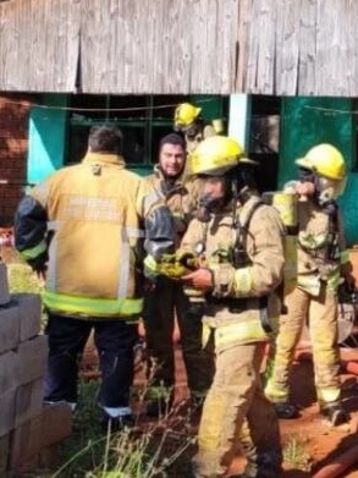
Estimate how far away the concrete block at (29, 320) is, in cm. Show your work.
Edge pixels: (22, 292), (30, 339)
Actual size ≈ 24.0 cm
Size in pixels = √((30 − 22)² + (339 − 292)²) = 48 px
Focal length ≈ 960 px
Distance from the camera = focal length × actual size / size in pixels = 960 × 24.0 / 48 = 480.0 cm
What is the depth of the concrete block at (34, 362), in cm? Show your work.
Edge pixels: (34, 337), (34, 380)
Actual size ≈ 22.0 cm
Size in pixels = 380 − 337 = 43 px
Distance from the camera = focal length × actual size / size in pixels = 960 × 22.0 / 43 = 491.2 cm
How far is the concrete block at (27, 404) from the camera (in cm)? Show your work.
Edge pixels: (41, 379), (16, 424)
Actual size ≈ 25.6 cm
Size in pixels = √((41 − 16)² + (424 − 379)²) = 51 px
Distance from the camera = focal length × actual size / size in pixels = 960 × 25.6 / 51 = 481.9 cm
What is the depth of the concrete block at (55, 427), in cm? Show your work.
Edge pixels: (48, 403), (48, 446)
Actual size ≈ 23.2 cm
Size in pixels = 446 − 403 = 43 px
Distance from the camera = focal length × actual size / size in pixels = 960 × 23.2 / 43 = 518.0 cm
